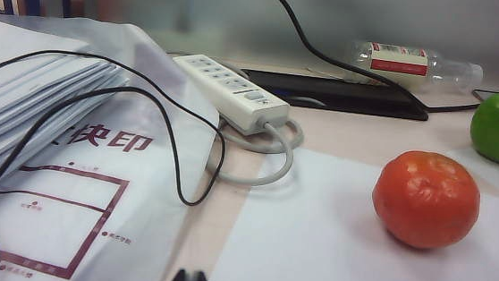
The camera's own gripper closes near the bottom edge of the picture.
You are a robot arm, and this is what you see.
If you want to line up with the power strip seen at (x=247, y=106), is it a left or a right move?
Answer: Right
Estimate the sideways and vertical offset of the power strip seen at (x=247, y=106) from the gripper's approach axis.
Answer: 2.5 cm to the right and 12.7 cm down
